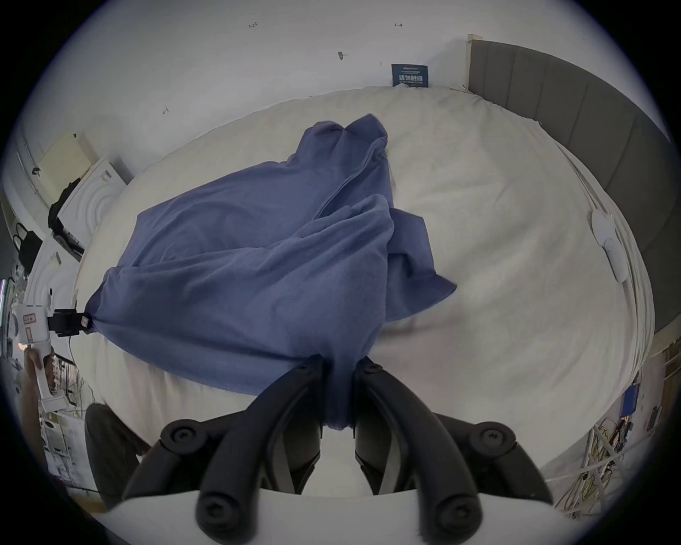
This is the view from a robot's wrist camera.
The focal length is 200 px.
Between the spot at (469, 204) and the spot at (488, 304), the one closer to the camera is the spot at (488, 304).
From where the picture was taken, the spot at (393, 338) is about 15.5 centimeters away.
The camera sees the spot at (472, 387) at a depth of 12.2 centimeters.
